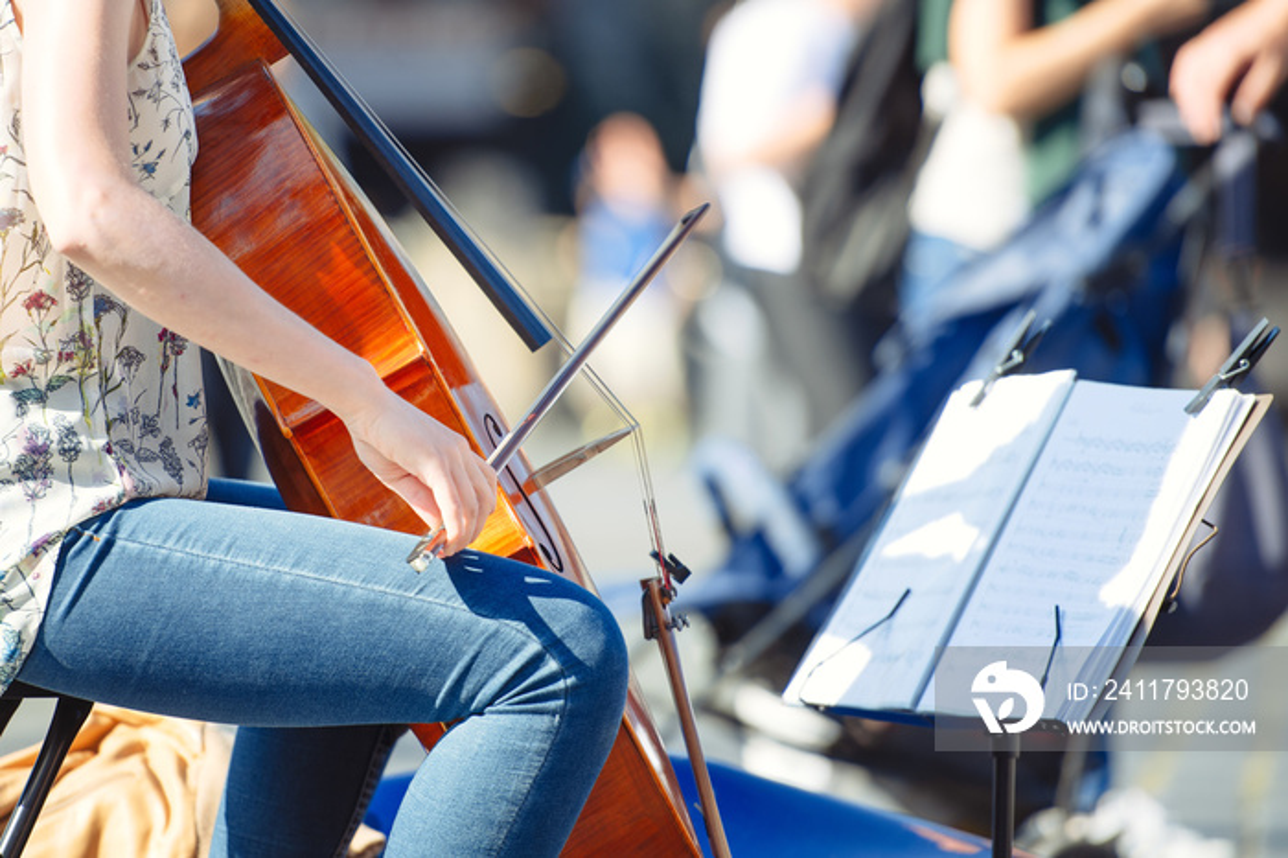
Input: I'm wondering how far the sheet music at (931, 549) is from the music stand clip at (1237, 365). In cm, please. Reply in plain English.
Output: Straight-line distance, the music stand clip at (1237, 365) to the sheet music at (931, 549): 26 cm.
Input: I'm wondering how far the spot at pixel (72, 599) is from the spot at pixel (92, 450). In cm, please. Reply in plain English.
Output: Straight-line distance, the spot at pixel (92, 450) to the spot at pixel (72, 599): 10 cm.
Input: I'm wondering how far the spot at pixel (284, 566) is from the spot at pixel (462, 475). In cm, please. Reply in plain English.
Output: Straight-line distance, the spot at pixel (462, 475) to the spot at pixel (284, 566): 12 cm.
Input: Estimate the camera's range to the music stand clip at (1237, 365). In cm, please. Use a full sentence.
Output: From the viewpoint of this photo, the music stand clip at (1237, 365) is 153 cm away.
Input: Is the spot at pixel (462, 475) or the sheet music at (931, 549) the nearer one? Use a full sentence.
Output: Of the two, the spot at pixel (462, 475) and the sheet music at (931, 549), the one nearest the camera is the spot at pixel (462, 475).
Input: What depth does the camera see the spot at pixel (284, 566) at in cm? Use a full sentence.
Output: The spot at pixel (284, 566) is at a depth of 129 cm.
Input: Quick sanity check: the spot at pixel (72, 599) more than 230 cm out from the camera?
Output: No
